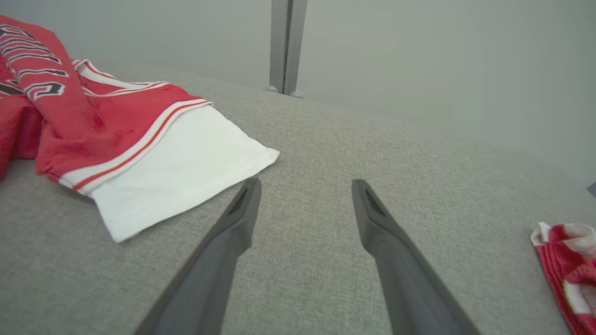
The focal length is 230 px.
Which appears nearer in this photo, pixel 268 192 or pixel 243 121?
pixel 268 192

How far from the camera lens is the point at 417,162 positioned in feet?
0.833

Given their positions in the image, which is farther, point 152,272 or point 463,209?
point 463,209

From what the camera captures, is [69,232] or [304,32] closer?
[69,232]

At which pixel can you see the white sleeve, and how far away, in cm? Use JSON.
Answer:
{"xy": [177, 158], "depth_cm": 20.0}

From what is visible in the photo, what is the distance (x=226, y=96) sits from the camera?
0.324 meters

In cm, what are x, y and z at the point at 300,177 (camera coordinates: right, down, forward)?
(0.4, 1.1, 21.1)

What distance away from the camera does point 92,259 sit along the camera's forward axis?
13.9 cm

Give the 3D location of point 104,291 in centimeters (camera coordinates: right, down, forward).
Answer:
(-11.1, 7.3, 12.8)

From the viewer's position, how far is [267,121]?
28.1 centimetres

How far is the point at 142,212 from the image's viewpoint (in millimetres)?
159

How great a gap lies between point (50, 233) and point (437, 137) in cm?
39.9

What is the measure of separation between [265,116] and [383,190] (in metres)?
0.167

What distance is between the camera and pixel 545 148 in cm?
56.4

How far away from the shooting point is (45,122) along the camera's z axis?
17.8cm

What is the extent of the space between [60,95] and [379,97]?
0.584 meters

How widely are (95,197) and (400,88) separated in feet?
1.980

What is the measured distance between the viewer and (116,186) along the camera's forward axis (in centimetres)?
17.0
